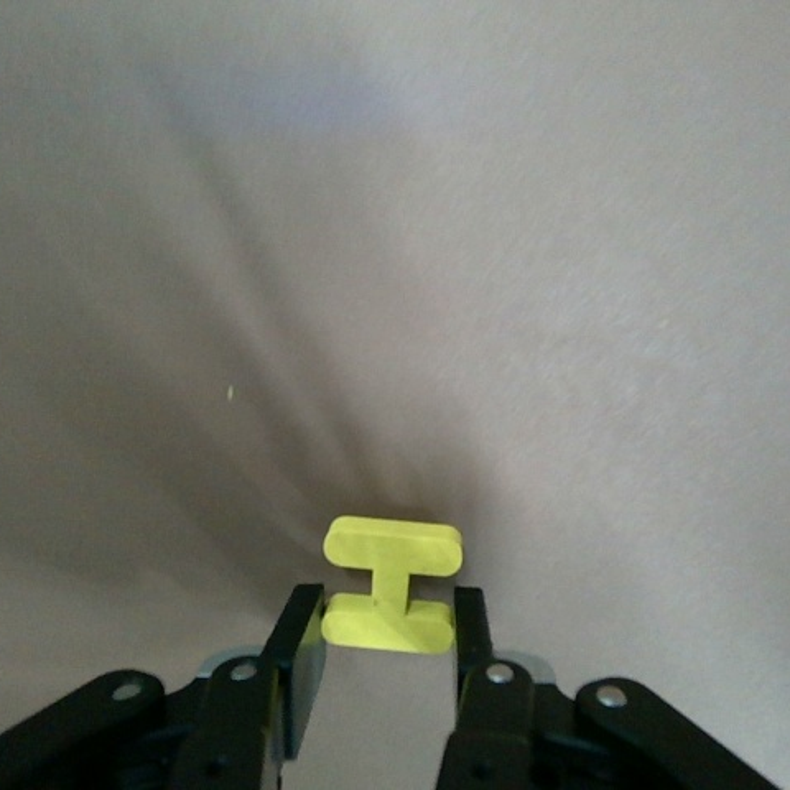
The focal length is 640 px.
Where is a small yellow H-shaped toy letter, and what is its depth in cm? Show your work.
Pixel: (389, 583)
Edge pixels: (384, 651), (396, 521)
Span in the image = √((396 - 384)² + (651 - 521)²) = 131 px
Real span ≈ 3.0 cm
Depth = focal length · real span / span in the image = 640 · 3.0 / 131 = 14.7 cm
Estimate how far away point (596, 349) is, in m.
0.151
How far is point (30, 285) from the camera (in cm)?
14.3
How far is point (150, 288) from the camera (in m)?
0.144
